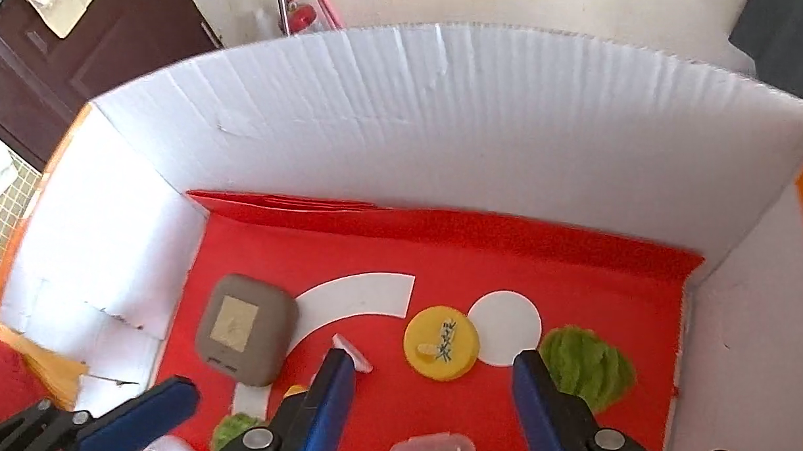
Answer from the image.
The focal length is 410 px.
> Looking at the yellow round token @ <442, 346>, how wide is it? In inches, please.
1.3 inches
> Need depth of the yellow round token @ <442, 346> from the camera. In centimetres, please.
17.1 centimetres
